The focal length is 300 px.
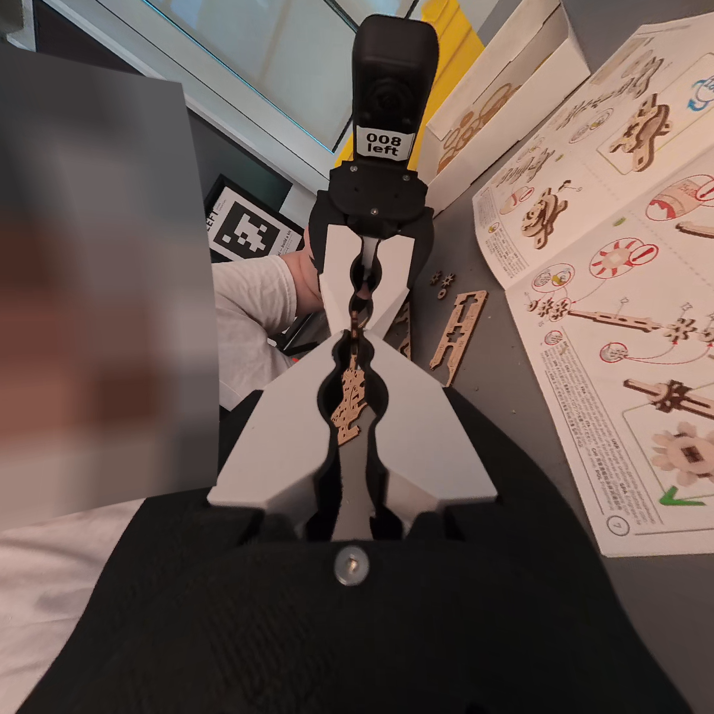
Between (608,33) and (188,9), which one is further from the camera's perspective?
(188,9)

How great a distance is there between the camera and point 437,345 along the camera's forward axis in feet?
0.810

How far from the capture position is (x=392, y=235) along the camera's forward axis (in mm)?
220

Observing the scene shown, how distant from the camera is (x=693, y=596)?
8.9 cm

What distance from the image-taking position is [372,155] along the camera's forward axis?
221 mm

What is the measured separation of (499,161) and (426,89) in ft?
0.533

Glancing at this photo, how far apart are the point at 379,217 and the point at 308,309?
0.305 metres

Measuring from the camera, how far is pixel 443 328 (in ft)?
0.818

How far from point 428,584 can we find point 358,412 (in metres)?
0.255

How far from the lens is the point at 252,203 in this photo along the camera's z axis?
937 mm

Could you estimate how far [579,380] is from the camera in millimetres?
141

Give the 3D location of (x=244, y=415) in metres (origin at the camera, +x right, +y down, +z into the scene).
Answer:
(-0.032, 0.017, 0.086)

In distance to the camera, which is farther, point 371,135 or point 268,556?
point 371,135

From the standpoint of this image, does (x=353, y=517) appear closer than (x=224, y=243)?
Yes

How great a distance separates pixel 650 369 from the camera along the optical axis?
12.0 cm

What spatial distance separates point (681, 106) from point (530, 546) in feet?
0.703

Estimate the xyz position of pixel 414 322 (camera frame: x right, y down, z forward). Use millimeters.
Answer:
(56, -34, 293)

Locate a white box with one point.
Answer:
(502, 96)
